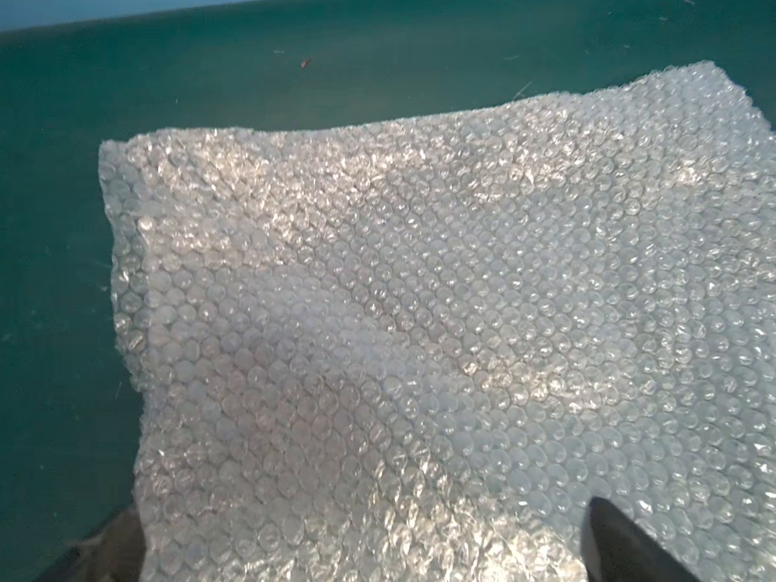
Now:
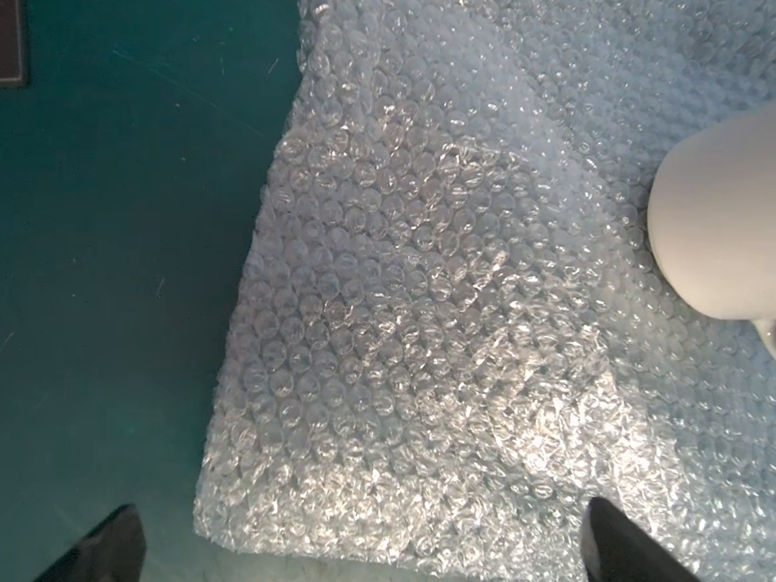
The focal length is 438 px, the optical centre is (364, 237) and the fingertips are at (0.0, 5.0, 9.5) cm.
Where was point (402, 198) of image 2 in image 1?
[256, 455]
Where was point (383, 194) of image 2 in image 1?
[239, 461]
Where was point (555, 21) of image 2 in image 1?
[345, 236]
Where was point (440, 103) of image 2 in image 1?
[263, 357]
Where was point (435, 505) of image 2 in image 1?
out of view
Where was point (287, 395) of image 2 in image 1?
out of view
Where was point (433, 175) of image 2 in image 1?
[276, 423]
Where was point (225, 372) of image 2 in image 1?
out of view
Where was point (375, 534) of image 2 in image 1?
out of view
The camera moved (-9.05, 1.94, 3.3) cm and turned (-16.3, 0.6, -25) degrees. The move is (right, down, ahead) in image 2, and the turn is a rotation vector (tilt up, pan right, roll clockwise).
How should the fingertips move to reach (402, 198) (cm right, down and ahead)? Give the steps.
Match in image 1: (256, 455)
Lens distortion: small
Corrected for the turn = (256, 455) rotated by (16.3, -0.6, 25) degrees = (209, 259)
Parallax in x = 209 - 402 = -193 px
Pixels from centre = 209 - 364 = -155 px
Depth = (focal length * move right - pixels from centre * move ahead) / parallax = (438 * (-9.05) - (-155) * 3.3) / (-193) = (-3963.9 - (-511.5)) / (-193) = -3452.4 / (-193) = 17.9 cm
Right of the camera = (x - centre x) * depth / focal length = (402 - 364) * 17.9 / 438 = 1.6 cm
Down from the camera = (y - centre y) * depth / focal length = (198 - 237) * 17.9 / 438 = -1.6 cm
From the fingertips = (right, down, depth) - fingertips = (1.6, -1.6, 17.9) - (0.0, 5.0, 9.5) = (1.6, -6.6, 8.4) cm
Between the fingers? no
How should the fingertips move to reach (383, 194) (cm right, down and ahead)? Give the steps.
Match in image 1: (239, 461)
Lens distortion: small
Corrected for the turn = (239, 461) rotated by (16.3, -0.6, 25) degrees = (193, 258)
Parallax in x = 193 - 383 = -190 px
Pixels from centre = 193 - 364 = -171 px
Depth = (focal length * move right - pixels from centre * move ahead) / parallax = (438 * (-9.05) - (-171) * 3.3) / (-190) = (-3963.9 - (-564.3)) / (-190) = -3399.6 / (-190) = 17.9 cm
Right of the camera ~ 0.8 cm
Down from the camera ~ -1.6 cm
From the fingertips = (right, down, depth) - fingertips = (0.8, -1.6, 17.9) - (0.0, 5.0, 9.5) = (0.8, -6.6, 8.4) cm
Between the fingers? no
